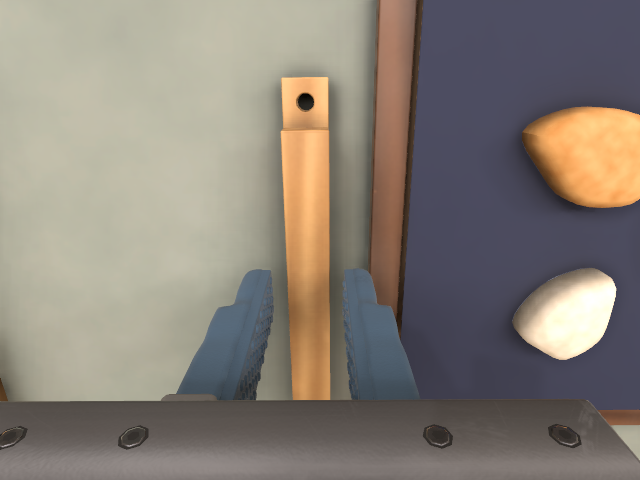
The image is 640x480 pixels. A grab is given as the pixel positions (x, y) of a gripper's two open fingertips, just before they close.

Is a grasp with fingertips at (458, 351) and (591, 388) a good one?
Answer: No

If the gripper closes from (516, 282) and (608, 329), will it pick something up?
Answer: Yes

